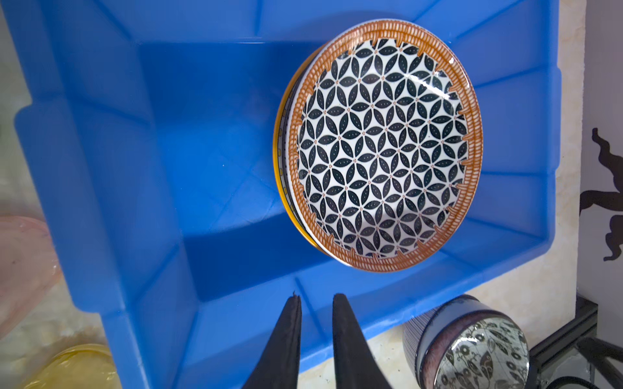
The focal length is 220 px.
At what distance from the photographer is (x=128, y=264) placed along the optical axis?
11.2 cm

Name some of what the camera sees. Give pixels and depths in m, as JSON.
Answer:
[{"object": "yellow-edged plate", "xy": [276, 148], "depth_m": 0.176}]

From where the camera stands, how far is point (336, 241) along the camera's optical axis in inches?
7.61

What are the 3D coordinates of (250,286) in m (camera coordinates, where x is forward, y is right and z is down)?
(0.218, -0.064, 0.093)

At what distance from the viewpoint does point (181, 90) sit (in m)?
0.183

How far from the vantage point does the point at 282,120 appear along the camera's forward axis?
0.173m

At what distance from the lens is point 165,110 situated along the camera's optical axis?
0.180m

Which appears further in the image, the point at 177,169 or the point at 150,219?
the point at 177,169

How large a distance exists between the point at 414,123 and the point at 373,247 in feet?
0.424

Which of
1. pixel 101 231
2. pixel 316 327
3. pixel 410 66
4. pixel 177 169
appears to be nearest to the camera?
pixel 101 231

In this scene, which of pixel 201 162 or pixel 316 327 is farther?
pixel 201 162

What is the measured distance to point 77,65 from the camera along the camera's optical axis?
0.325ft

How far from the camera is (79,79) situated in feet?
0.324

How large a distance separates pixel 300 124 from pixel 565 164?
20.42 inches

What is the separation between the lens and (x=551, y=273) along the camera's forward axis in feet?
1.365

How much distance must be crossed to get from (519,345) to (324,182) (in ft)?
0.882

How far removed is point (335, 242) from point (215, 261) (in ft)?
0.374

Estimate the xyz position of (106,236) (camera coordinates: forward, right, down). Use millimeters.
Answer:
(101, -97, 22)
